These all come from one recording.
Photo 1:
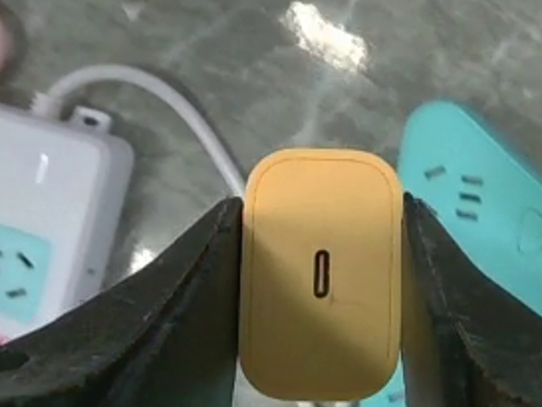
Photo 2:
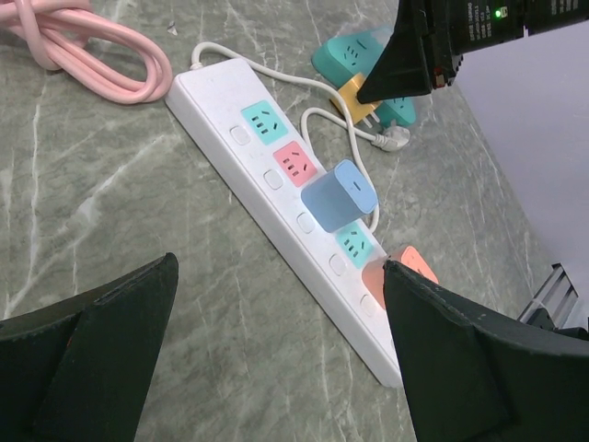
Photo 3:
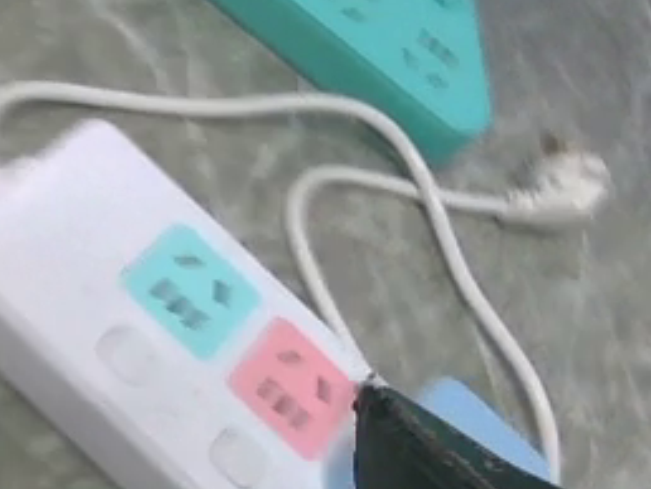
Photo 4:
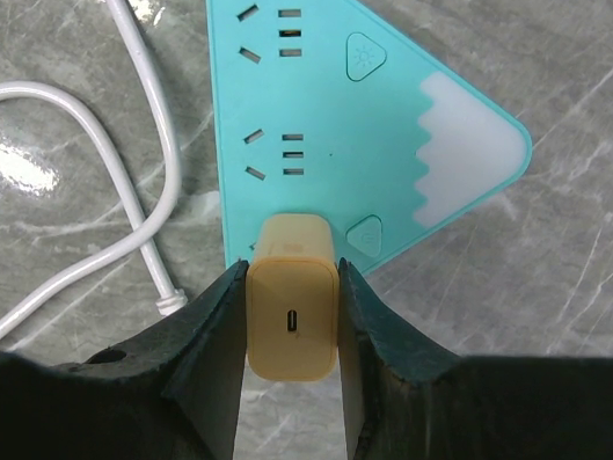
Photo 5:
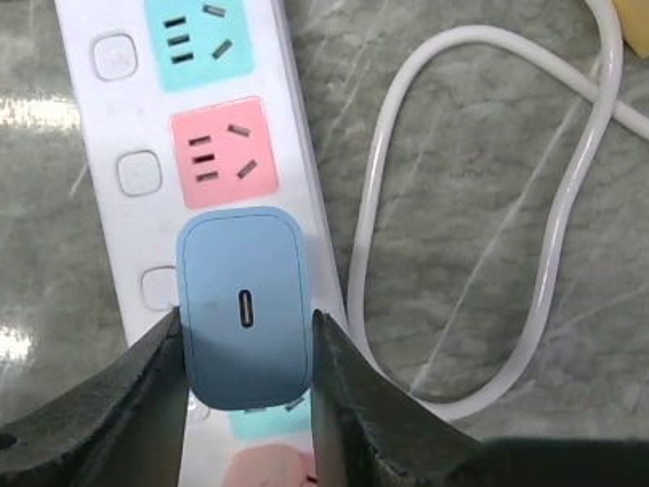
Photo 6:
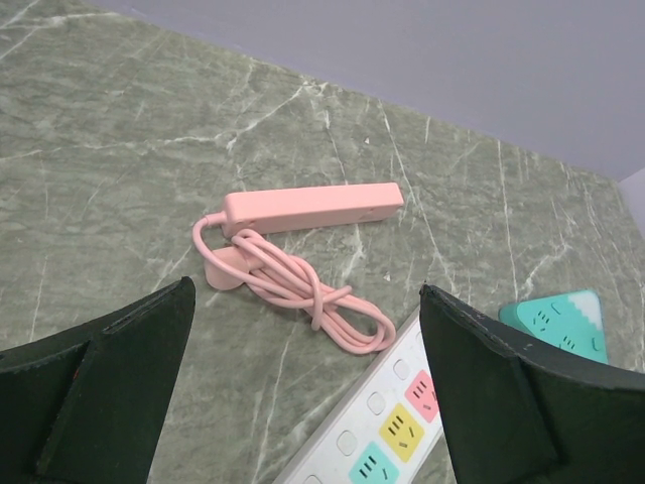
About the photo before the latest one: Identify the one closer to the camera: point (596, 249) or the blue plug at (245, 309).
the blue plug at (245, 309)
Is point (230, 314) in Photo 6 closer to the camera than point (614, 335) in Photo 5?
no
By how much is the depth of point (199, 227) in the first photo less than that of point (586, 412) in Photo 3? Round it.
11 inches
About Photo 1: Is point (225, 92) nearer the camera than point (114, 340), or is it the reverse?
point (114, 340)
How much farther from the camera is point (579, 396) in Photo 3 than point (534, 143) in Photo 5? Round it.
6 inches
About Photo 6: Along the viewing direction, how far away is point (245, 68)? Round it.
~19 inches
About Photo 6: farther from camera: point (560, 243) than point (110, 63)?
yes
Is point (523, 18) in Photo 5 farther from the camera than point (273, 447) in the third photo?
no
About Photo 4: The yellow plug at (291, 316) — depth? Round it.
~5 inches
